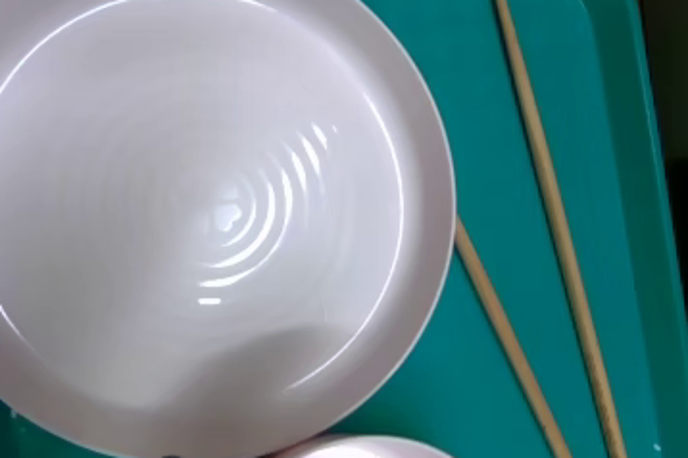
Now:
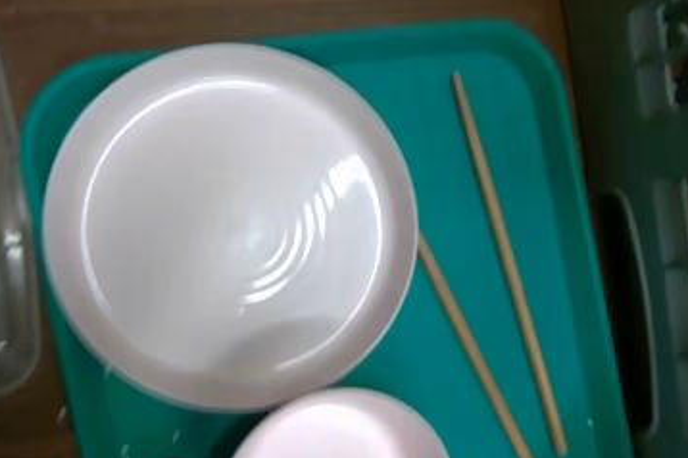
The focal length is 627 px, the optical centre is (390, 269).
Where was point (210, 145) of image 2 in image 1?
[160, 81]
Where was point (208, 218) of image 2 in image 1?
[159, 188]
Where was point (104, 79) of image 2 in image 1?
out of view
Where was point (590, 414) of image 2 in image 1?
[659, 437]
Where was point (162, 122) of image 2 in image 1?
[86, 45]
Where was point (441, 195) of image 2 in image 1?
[478, 156]
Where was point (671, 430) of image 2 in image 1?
out of view
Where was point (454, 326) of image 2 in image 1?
[496, 331]
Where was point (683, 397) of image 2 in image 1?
out of view
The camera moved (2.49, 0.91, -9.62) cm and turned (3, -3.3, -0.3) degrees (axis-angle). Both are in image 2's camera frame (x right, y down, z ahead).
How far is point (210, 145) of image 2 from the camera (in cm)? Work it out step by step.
In image 1: (160, 81)
Lens distortion: small
Corrected for the turn = (160, 81) rotated by (-3, 3.3, 0.3) degrees = (204, 118)
Disparity in y = 118 - 145 = -27 px
Pixels from centre = 118 - 269 = -151 px
Depth = (focal length × move down - pixels from centre × move ahead) / disparity = (627 × 0.91 - (-151) × (-9.62)) / (-27) = (570.57 - 1452.62) / (-27) = -882.05 / (-27) = 32.7 cm
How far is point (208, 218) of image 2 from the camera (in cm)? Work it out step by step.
In image 1: (159, 188)
Lens distortion: small
Corrected for the turn = (159, 188) rotated by (-3, 3.3, 0.3) degrees = (201, 221)
Disparity in x = 201 - 208 = -7 px, too small to triangulate
Estimated depth ≈ 33.1 cm
